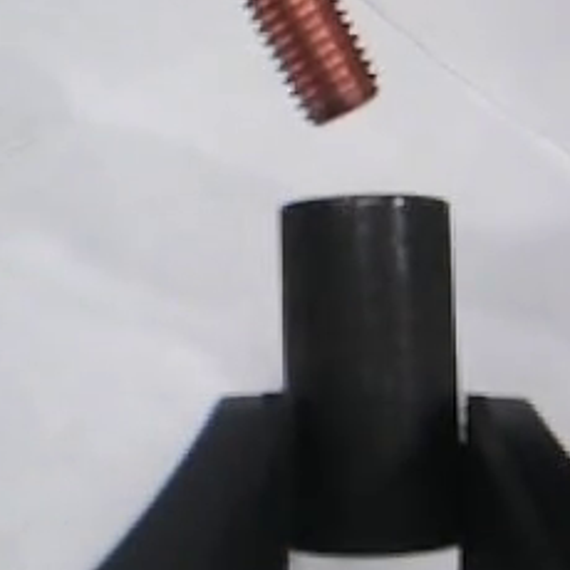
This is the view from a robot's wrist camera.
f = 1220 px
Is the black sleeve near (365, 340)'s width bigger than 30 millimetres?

No

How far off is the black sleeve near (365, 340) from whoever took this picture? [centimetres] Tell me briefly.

In this image, the depth of the black sleeve near (365, 340) is roughly 12 centimetres.

